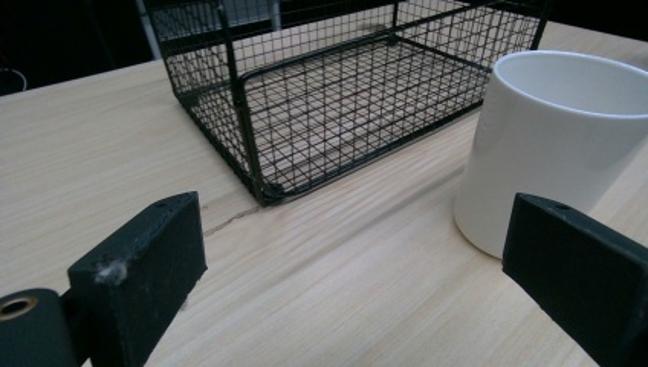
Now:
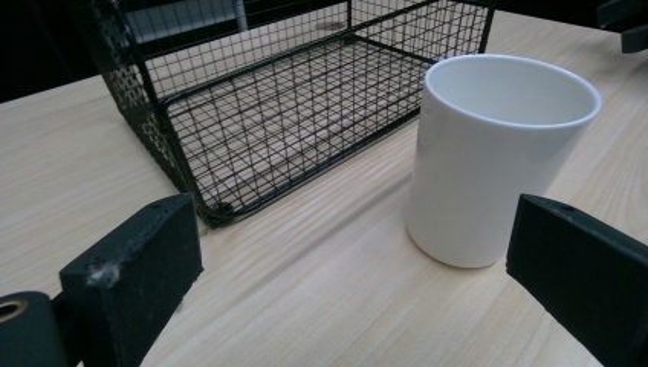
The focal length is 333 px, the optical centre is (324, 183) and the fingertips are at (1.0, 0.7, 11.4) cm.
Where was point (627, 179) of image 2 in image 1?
out of view
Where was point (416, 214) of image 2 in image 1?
[466, 206]
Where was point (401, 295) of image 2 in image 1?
[449, 282]
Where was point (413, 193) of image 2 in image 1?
[465, 185]
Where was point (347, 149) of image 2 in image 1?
[394, 142]
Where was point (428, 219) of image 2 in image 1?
[481, 209]
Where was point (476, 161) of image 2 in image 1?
[541, 150]
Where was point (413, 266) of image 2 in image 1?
[460, 256]
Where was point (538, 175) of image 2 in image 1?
[597, 178]
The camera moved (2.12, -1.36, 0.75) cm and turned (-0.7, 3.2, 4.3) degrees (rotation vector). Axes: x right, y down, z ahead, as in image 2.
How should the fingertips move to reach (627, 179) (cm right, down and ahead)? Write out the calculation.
Match in image 1: out of view, so can't triangulate
Depth ≈ 24.8 cm
Right of the camera ≈ 22.8 cm
Down from the camera ≈ -0.3 cm
From the fingertips = (right, down, depth) − fingertips = (22.8, -0.3, 24.8) − (1.0, 0.7, 11.4) = (21.8, -1.0, 13.4) cm
Between the fingers? no
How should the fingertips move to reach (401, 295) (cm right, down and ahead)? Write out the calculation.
Match in image 1: (449, 282)
Lens distortion: small
Without the rotation = (449, 282) rotated by (0.7, -3.2, -4.3) degrees = (435, 267)
Parallax in x = 435 − 401 = 34 px
Pixels from centre = 435 − 324 = 111 px
Depth = (focal length × move right − pixels from centre × move ahead) / parallax = (333 × 2.12 − 111 × 0.75) / 34 = (705.96 − 83.25) / 34 = 622.71 / 34 = 18.3 cm
Right of the camera = (x − centre x) × depth / focal length = (401 − 324) × 18.3 / 333 = 4.2 cm
Down from the camera = (y − centre y) × depth / focal length = (295 − 183) × 18.3 / 333 = 6.2 cm
From the fingertips = (right, down, depth) − fingertips = (4.2, 6.2, 18.3) − (1.0, 0.7, 11.4) = (3.2, 5.5, 6.9) cm
Between the fingers? no
